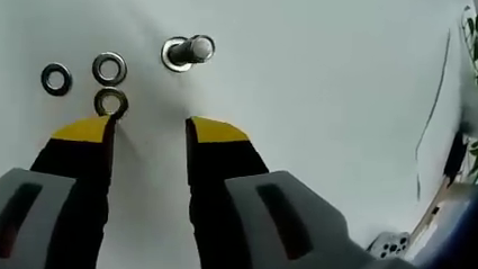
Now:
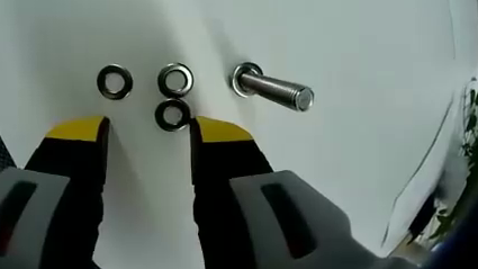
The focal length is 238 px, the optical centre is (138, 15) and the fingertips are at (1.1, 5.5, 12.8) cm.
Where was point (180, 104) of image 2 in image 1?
[117, 91]
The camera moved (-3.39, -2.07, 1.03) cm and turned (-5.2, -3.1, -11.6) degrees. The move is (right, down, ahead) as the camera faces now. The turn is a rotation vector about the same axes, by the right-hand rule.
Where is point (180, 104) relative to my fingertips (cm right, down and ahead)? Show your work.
In image 1: (117, 91)
Lens distortion: small
Without the rotation = (117, 91) rotated by (5.2, 3.1, 11.6) degrees = (118, 63)
Parallax in x = 118 - 180 = -62 px
Pixels from centre = 118 - 138 = -20 px
Depth = (focal length * move right - pixels from centre * move ahead) / parallax = (238 * (-3.39) - (-20) * 1.03) / (-62) = (-806.82 - (-20.6)) / (-62) = -786.22 / (-62) = 12.7 cm
Right of the camera ~ 2.4 cm
Down from the camera ~ 5.0 cm
Offset = (right, down, depth) - fingertips = (2.4, 5.0, 12.7) - (1.1, 5.5, 12.8) = (1.3, -0.5, -0.1) cm
Between the fingers? yes
